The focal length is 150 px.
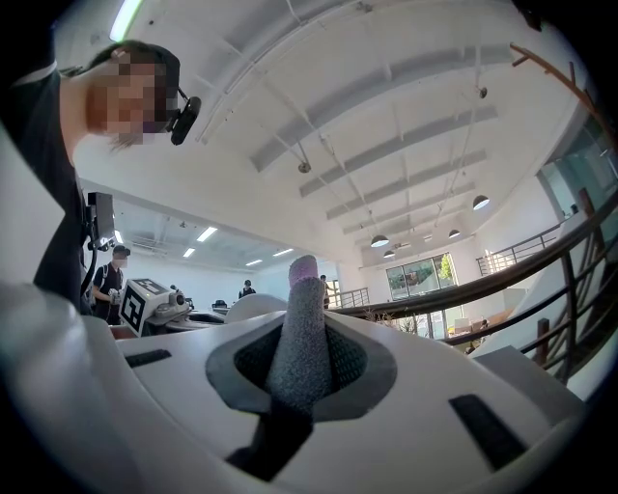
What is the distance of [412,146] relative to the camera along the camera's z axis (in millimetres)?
2467

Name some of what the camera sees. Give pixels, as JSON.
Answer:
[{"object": "cloth", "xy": [300, 329]}]

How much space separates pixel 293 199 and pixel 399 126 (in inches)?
116.29

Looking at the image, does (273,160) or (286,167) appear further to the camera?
(286,167)

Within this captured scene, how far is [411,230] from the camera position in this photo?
5.97m

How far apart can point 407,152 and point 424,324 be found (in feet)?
25.08

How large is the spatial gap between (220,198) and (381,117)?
3220 millimetres

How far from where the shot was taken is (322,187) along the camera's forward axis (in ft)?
12.04

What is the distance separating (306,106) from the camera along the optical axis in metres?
1.83

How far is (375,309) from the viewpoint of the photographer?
62.6 centimetres

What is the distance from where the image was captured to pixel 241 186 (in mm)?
2428

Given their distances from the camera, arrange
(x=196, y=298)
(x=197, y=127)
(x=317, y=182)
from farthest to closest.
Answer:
1. (x=196, y=298)
2. (x=317, y=182)
3. (x=197, y=127)

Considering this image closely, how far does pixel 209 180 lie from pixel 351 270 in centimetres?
607.1

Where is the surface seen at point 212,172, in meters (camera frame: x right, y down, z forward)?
(-1.457, -1.105, 1.978)

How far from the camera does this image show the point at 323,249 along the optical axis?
14.537 feet

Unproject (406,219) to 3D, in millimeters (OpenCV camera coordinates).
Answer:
(4476, -982, 5683)

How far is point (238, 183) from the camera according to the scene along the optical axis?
93.85 inches
